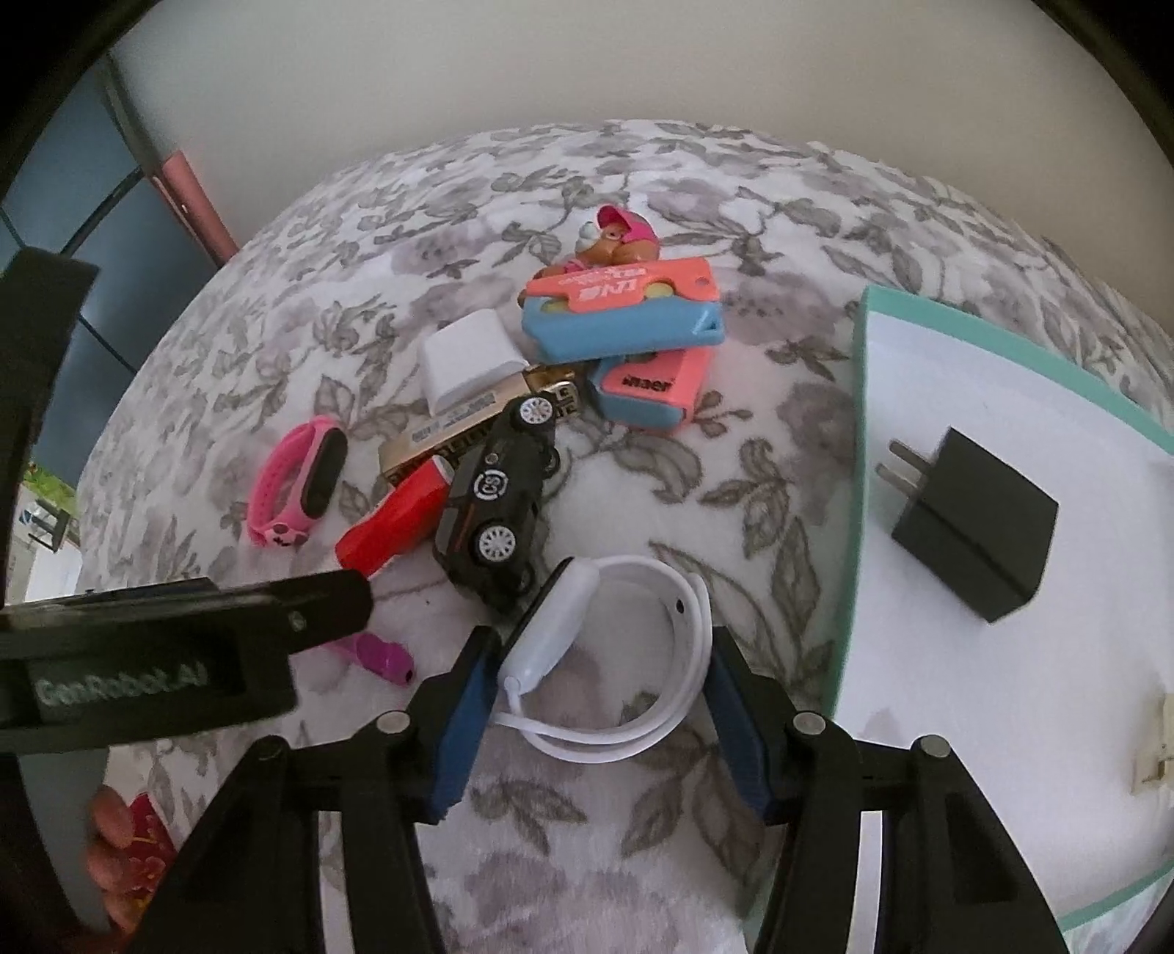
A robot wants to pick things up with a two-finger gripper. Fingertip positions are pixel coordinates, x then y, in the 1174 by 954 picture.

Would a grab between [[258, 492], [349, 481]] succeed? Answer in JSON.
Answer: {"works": true}

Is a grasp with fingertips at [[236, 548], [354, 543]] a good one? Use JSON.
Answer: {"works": false, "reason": "slips"}

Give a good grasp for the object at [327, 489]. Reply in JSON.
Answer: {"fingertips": [[246, 547], [351, 415]]}

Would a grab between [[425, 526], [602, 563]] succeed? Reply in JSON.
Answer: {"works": true}

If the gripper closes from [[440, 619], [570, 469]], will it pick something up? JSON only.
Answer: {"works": false, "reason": "finger_hits_object"}

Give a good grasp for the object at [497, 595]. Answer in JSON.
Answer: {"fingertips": [[425, 524], [604, 562]]}

